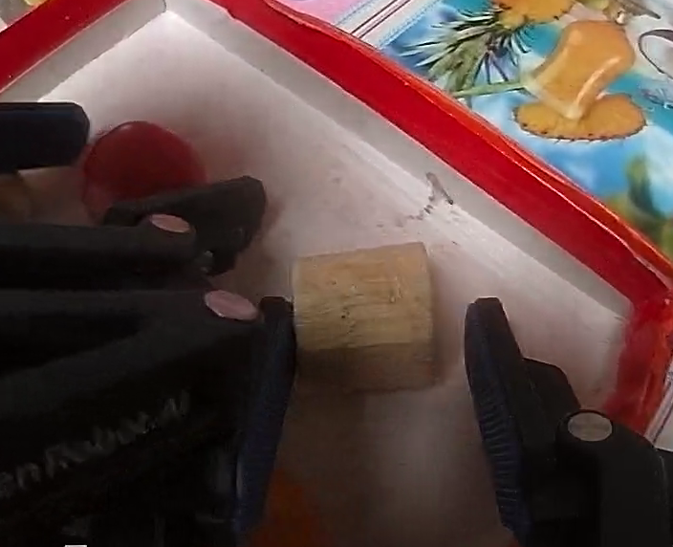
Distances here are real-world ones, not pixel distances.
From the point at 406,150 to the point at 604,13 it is 11cm.
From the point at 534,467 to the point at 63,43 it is 18cm.
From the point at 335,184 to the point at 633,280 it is 8cm.
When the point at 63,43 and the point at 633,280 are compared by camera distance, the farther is the point at 63,43.
